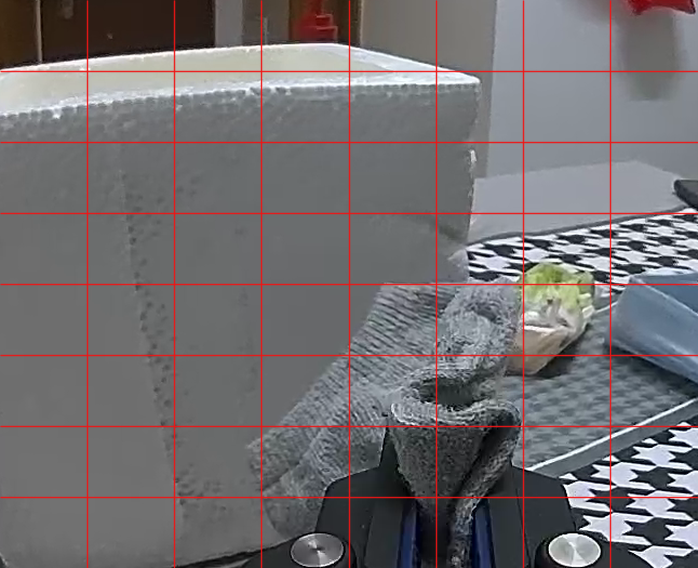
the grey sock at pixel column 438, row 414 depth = 92 millimetres.
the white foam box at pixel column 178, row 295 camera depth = 180 millimetres.
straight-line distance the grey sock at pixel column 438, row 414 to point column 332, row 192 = 102 millimetres.
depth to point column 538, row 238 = 517 millimetres.
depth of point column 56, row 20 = 3318 millimetres.
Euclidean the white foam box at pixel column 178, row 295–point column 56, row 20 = 3835 millimetres.
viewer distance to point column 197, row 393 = 194 millimetres.
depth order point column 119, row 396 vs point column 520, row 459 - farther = Point column 520, row 459.
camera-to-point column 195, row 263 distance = 178 millimetres.
